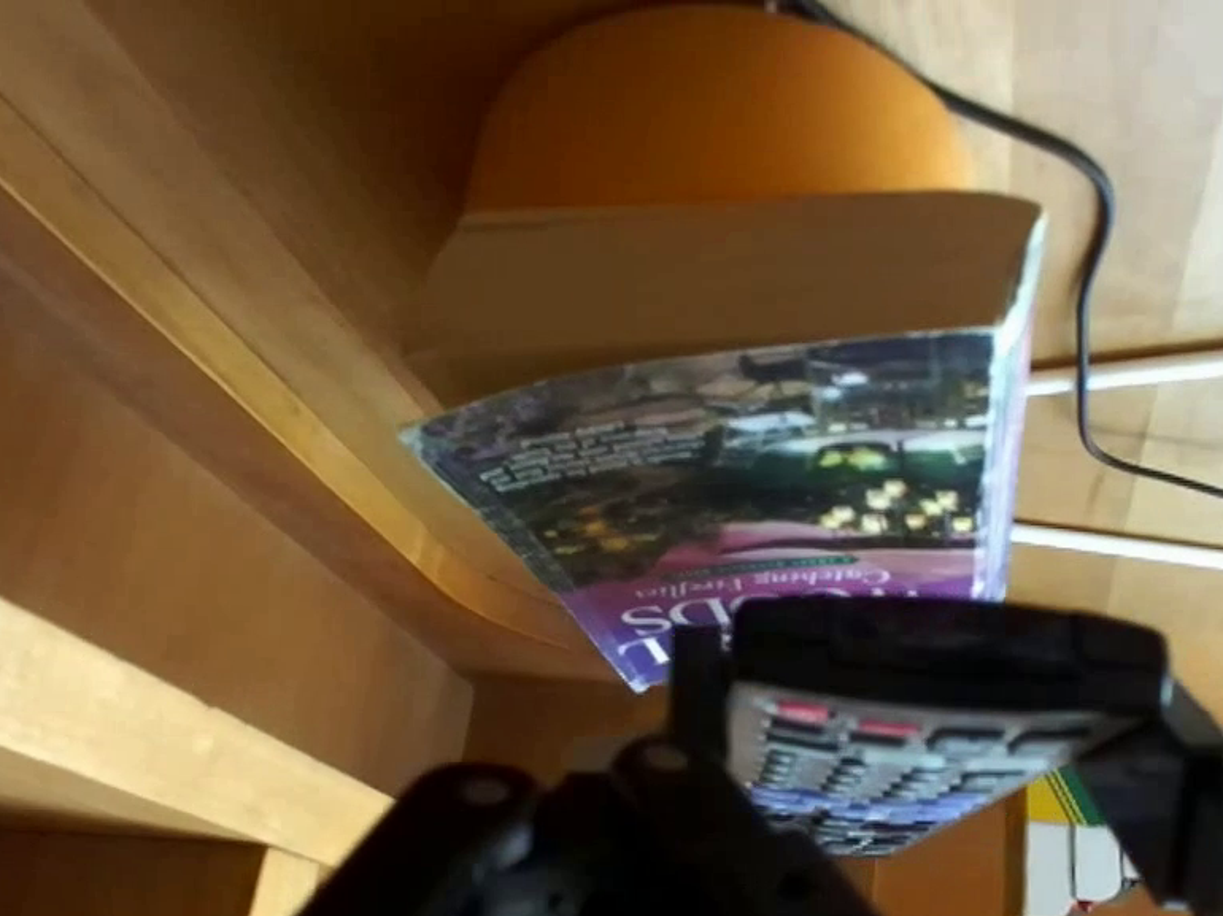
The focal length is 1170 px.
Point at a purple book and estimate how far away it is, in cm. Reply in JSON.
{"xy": [699, 481], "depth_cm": 23.7}
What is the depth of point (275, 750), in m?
0.211
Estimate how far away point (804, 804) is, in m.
0.175
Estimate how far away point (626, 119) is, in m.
0.223
